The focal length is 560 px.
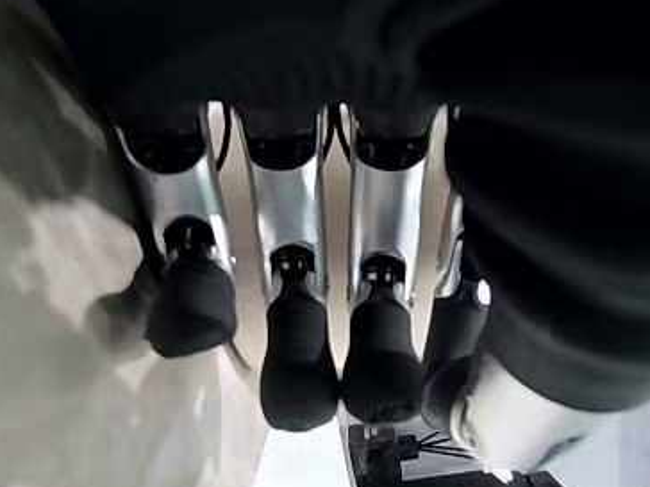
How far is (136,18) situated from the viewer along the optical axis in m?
0.074

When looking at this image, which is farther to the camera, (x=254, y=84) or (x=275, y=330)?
(x=275, y=330)

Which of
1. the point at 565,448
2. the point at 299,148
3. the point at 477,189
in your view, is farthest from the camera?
the point at 299,148

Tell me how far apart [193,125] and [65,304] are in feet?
0.134

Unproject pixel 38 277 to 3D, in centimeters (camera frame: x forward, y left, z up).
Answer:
(8.9, 4.5, -0.6)

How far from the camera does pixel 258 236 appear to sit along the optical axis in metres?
0.136

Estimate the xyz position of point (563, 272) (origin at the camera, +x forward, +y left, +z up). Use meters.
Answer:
(0.063, -0.028, -0.003)

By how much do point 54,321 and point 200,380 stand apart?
0.163 feet

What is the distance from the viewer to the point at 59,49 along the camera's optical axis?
9.0 centimetres

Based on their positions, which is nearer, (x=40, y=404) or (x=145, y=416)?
(x=40, y=404)

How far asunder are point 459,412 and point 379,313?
0.032 m

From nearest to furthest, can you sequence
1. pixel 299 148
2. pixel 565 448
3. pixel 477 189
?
1. pixel 477 189
2. pixel 565 448
3. pixel 299 148

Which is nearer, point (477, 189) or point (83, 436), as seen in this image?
point (477, 189)

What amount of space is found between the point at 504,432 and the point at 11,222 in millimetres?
86

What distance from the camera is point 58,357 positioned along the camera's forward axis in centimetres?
9.2

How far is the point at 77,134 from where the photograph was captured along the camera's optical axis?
0.314 feet

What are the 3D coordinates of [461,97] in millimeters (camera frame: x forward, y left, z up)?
(64, -15, 16)

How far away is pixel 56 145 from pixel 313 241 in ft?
0.198

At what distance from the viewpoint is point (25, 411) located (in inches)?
3.20

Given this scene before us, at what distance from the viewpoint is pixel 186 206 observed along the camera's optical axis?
4.59 inches

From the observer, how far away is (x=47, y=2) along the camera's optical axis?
0.075 m

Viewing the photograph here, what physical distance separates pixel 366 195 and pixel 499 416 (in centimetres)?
5.6

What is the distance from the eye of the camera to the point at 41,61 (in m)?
0.088
